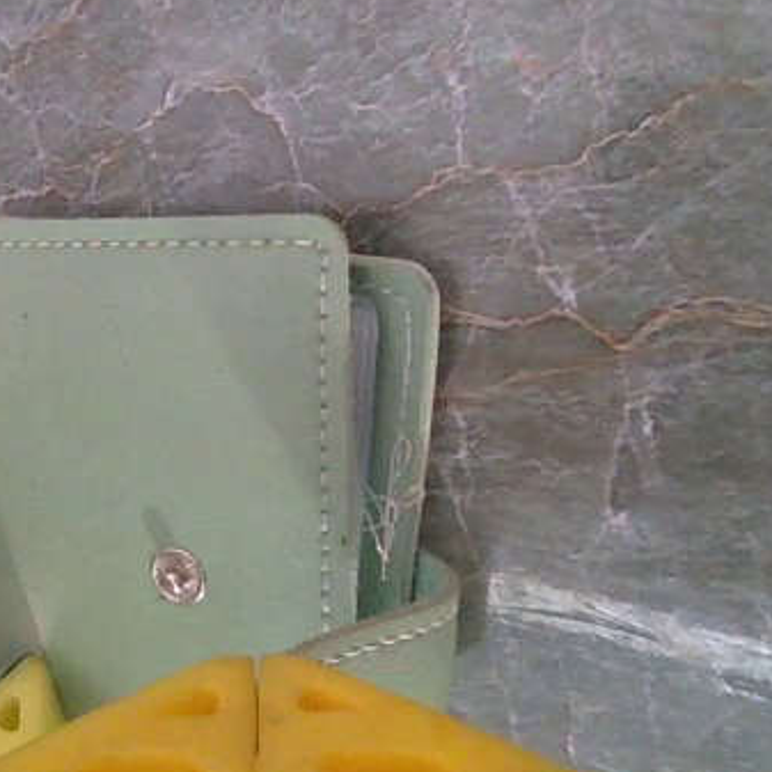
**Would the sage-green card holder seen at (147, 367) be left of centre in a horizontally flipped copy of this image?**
no

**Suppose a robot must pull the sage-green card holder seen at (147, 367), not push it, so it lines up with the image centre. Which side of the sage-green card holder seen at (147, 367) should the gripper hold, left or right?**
right

